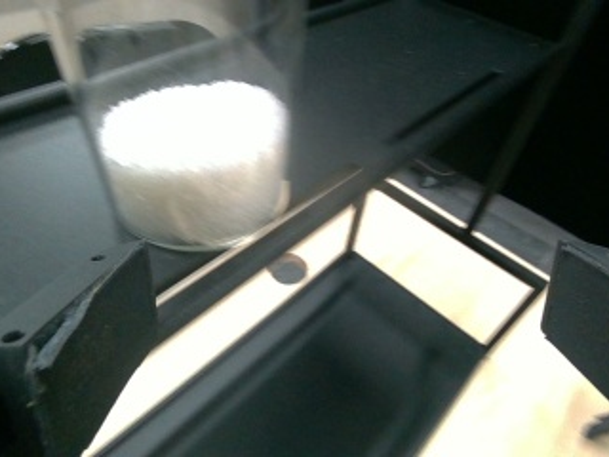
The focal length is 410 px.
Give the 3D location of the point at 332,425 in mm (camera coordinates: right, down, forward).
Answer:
(25, 179, 373)

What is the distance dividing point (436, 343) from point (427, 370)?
3.5 cm

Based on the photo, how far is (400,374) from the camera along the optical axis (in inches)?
16.24

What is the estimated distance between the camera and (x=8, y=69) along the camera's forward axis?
3.696ft

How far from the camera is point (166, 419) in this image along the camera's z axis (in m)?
0.368

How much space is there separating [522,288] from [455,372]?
162 millimetres

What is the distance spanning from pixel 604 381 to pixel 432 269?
453 mm

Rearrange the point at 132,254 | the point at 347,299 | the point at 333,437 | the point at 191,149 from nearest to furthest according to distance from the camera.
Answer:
the point at 132,254 < the point at 191,149 < the point at 333,437 < the point at 347,299

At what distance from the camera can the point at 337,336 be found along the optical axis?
0.439 meters

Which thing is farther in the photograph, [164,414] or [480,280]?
[480,280]

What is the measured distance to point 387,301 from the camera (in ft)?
1.556

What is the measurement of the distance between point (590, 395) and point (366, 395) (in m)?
0.235

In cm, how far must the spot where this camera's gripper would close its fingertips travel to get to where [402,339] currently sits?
35.8

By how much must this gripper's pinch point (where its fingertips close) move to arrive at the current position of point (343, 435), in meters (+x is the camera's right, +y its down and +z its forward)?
(0.024, 0.177, 0.255)

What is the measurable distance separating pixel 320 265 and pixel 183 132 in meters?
0.375

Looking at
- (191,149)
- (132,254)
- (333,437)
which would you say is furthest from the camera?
(333,437)

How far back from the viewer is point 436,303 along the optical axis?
1.579 ft

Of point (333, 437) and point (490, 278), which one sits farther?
point (490, 278)

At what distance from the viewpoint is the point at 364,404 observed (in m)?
0.389

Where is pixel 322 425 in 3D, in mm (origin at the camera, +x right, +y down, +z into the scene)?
(16, 178, 372)

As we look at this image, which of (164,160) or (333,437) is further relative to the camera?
(333,437)

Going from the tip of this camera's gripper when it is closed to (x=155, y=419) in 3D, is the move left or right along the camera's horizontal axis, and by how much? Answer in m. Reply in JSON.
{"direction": "left", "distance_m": 0.144}

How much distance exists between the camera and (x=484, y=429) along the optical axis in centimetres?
38.5

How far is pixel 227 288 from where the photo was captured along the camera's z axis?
5.99 inches

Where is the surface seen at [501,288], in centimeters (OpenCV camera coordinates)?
(24.2, 7.4, 50.3)

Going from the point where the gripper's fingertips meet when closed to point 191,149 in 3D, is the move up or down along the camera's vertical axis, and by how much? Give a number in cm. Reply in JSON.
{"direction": "up", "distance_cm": 3.6}

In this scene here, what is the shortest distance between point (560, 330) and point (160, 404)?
1.217 feet
